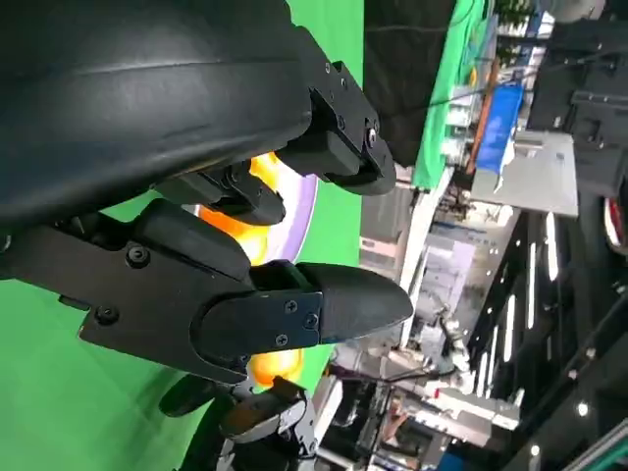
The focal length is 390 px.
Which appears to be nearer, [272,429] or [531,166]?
[272,429]

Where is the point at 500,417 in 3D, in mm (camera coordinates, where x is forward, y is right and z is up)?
(2343, 1112, -1111)

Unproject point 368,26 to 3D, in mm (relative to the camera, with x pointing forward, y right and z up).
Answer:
(950, 122, 522)

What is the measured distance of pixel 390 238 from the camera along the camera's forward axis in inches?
56.99

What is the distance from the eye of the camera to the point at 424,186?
3.753 feet

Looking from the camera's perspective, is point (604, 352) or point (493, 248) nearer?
point (604, 352)

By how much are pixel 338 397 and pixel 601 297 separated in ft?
11.077

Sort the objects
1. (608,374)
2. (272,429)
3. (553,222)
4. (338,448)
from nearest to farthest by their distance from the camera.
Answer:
(272,429)
(338,448)
(608,374)
(553,222)

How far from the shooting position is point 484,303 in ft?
17.816

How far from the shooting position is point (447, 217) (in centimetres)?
549.6

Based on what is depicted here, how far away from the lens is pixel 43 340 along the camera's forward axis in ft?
0.632

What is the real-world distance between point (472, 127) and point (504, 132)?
0.090 meters

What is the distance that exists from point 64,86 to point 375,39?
3.428 feet

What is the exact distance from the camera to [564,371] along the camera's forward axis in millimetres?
4117

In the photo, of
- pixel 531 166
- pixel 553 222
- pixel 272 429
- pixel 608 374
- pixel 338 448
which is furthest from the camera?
pixel 553 222

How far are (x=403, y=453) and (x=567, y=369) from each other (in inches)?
88.51

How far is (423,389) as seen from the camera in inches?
102.21

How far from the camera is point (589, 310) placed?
405.4cm

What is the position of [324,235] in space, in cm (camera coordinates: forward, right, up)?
(56.9, 0.7, 0.3)

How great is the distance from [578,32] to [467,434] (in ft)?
14.556

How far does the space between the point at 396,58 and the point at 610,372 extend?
3.963 m

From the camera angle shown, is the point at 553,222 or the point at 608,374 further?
the point at 553,222

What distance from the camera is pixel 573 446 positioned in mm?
4014
